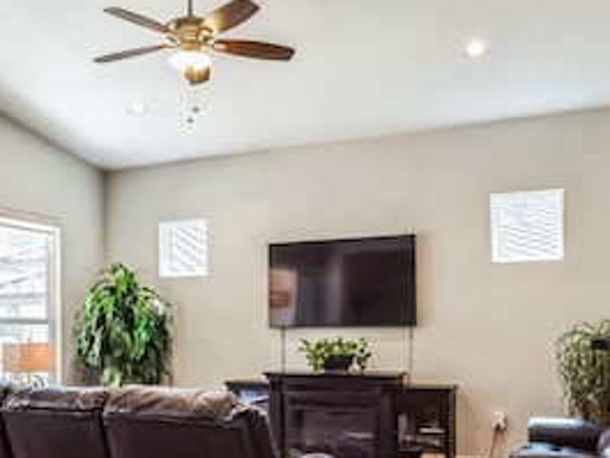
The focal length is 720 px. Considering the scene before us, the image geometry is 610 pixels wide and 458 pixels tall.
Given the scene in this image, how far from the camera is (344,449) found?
19.6 ft

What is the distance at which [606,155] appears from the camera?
593 centimetres

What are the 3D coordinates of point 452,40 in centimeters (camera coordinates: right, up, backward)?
(92, 119, -495)

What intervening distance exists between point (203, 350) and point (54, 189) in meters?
2.12

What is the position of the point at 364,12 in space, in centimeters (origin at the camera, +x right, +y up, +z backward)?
(34, 129, -465)

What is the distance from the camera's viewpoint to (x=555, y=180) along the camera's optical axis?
604 cm

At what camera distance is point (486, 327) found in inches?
240

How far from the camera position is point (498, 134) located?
20.5 feet

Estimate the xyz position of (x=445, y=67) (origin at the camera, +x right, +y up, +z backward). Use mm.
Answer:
(951, 1091, -5321)

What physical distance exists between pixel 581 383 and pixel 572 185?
1.57 m

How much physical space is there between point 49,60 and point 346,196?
2774mm

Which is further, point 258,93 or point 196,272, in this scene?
point 196,272

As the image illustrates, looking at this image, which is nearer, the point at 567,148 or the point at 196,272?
the point at 567,148

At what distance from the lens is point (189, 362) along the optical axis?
706cm

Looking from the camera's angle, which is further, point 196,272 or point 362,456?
point 196,272

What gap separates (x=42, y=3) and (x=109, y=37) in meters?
0.52

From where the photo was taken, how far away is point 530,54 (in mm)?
5112

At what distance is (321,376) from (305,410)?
36 centimetres

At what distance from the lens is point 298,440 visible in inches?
240

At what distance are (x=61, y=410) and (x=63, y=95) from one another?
342cm

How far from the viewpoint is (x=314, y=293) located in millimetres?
6548
